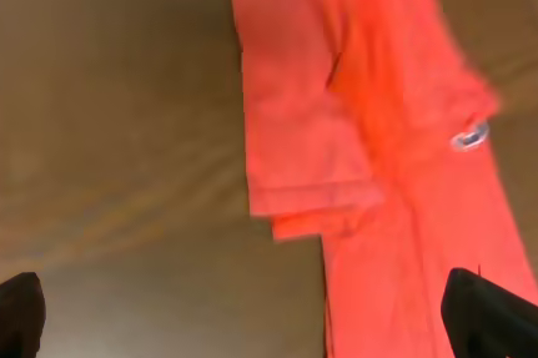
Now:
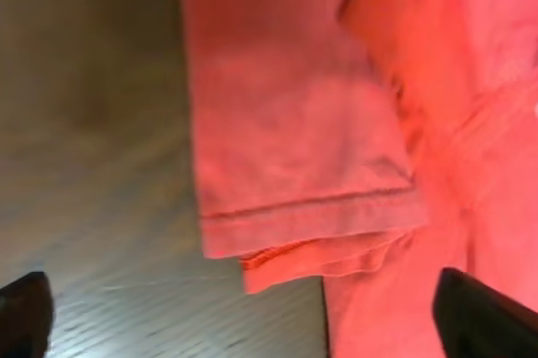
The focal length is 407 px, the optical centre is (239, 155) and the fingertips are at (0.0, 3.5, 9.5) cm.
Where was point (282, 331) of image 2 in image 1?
[295, 268]
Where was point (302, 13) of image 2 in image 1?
[306, 84]
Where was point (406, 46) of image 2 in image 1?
[365, 101]
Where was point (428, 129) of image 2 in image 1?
[381, 151]
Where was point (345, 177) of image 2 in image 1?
[332, 173]
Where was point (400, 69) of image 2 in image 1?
[361, 114]
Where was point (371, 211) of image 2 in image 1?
[348, 192]
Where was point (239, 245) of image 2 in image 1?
[271, 208]
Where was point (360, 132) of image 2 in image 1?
[340, 148]
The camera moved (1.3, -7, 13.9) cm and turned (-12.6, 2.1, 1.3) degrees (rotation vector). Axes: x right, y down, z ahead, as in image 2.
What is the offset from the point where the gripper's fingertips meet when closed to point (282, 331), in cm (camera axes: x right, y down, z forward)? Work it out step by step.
In image 1: (295, 268)
Lens distortion: small
Without the rotation = (295, 268) rotated by (12.6, -2.1, -1.3) degrees = (280, 174)
Shift in y = 174 − 331 = -157 px
Pixels from centre = 174 − 155 = 19 px
Depth = (focal length × move down − pixels from centre × move ahead) ÷ shift = (407 × (-7) − 19 × 13.9) ÷ (-157) = (-2849 − 264.1) ÷ (-157) = -3113.1 ÷ (-157) = 19.8 cm
Right of the camera = (x − centre x) × depth ÷ focal length = (282 − 239) × 19.8 ÷ 407 = 2.1 cm
Down from the camera = (y − centre y) × depth ÷ focal length = (331 − 155) × 19.8 ÷ 407 = 8.6 cm
Offset = (right, down, depth) − fingertips = (2.1, 8.6, 19.8) − (0.0, 3.5, 9.5) = (2.1, 5.1, 10.3) cm
Between the fingers? no
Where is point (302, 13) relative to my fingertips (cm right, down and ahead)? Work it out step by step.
In image 1: (306, 84)
Lens distortion: small
Without the rotation = (306, 84) rotated by (12.6, -2.1, -1.3) degrees = (292, -14)
Shift in y = -14 − 13 = -27 px
Pixels from centre = -14 − 155 = -169 px
Depth = (focal length × move down − pixels from centre × move ahead) ÷ shift = (407 × (-7) − (-169) × 13.9) ÷ (-27) = (-2849 − (-2349.1)) ÷ (-27) = -499.9 ÷ (-27) = 18.5 cm
Right of the camera = (x − centre x) × depth ÷ focal length = (302 − 239) × 18.5 ÷ 407 = 2.9 cm
Down from the camera = (y − centre y) × depth ÷ focal length = (13 − 155) × 18.5 ÷ 407 = -6.5 cm
Offset = (right, down, depth) − fingertips = (2.9, -6.5, 18.5) − (0.0, 3.5, 9.5) = (2.9, -10.0, 9.0) cm
Between the fingers? no
